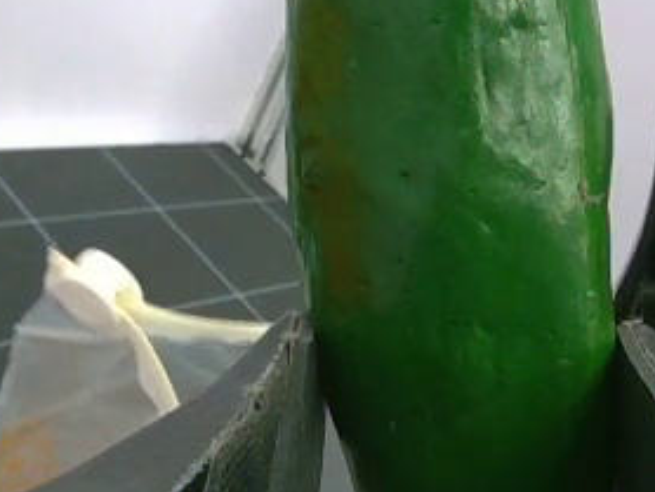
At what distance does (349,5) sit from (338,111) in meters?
0.013

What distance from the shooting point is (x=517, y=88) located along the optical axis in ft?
0.362

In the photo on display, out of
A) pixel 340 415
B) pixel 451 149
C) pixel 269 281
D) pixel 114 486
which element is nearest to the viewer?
pixel 114 486

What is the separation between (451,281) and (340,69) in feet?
0.098

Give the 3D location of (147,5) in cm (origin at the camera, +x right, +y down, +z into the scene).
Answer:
(-14.0, -19.1, 76.9)

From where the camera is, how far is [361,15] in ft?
0.371

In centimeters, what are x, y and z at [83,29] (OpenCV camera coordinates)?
(-18.2, -16.6, 74.6)

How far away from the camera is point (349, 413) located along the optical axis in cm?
13.3

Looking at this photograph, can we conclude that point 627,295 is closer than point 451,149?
No

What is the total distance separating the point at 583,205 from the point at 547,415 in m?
0.029

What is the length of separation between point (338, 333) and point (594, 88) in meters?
0.048

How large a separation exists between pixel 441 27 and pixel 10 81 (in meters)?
0.680

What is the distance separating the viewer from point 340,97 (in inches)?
4.64

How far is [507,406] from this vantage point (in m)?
0.121

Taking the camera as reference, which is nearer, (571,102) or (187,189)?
(571,102)

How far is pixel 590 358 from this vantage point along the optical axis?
0.397ft

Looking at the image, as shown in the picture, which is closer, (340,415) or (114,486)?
(114,486)

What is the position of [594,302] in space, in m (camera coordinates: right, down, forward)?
(0.036, 0.008, 0.120)

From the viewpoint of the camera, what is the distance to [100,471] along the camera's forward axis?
94 millimetres

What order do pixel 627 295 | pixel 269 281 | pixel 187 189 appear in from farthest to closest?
pixel 187 189 → pixel 269 281 → pixel 627 295

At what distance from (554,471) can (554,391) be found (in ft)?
0.040

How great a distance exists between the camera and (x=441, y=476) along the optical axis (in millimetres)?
126

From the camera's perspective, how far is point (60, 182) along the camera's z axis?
2.413 ft
